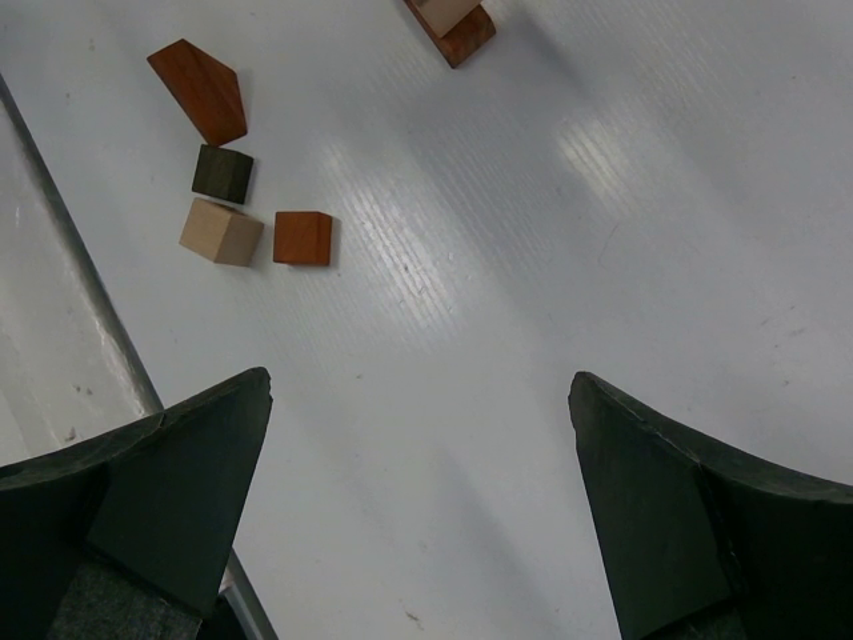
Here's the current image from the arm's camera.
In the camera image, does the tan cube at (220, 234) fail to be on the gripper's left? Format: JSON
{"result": "no"}
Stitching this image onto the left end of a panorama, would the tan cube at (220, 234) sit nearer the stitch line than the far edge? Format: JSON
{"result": "no"}
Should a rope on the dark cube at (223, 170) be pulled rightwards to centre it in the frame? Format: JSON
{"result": "yes"}
